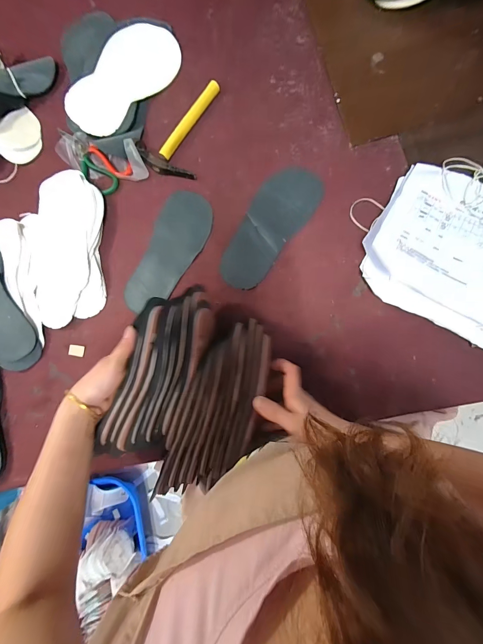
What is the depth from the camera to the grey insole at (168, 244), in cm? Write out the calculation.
Opposite edges: (196, 193), (136, 314)
Real size across the line of sight ≈ 24.5 cm
Apparent size = sqrt((196 - 136)^2 + (314 - 193)^2) = 135 px
Focal length ≈ 280 px
Depth = focal length * real size / apparent size = 280 * 24.5 / 135 = 50.8 cm
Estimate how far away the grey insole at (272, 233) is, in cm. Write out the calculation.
Opposite edges: (308, 170), (227, 284)
Real size across the line of sight ≈ 24.6 cm
Apparent size = sqrt((308 - 227)^2 + (284 - 170)^2) = 140 px
Depth = focal length * real size / apparent size = 280 * 24.6 / 140 = 49.2 cm
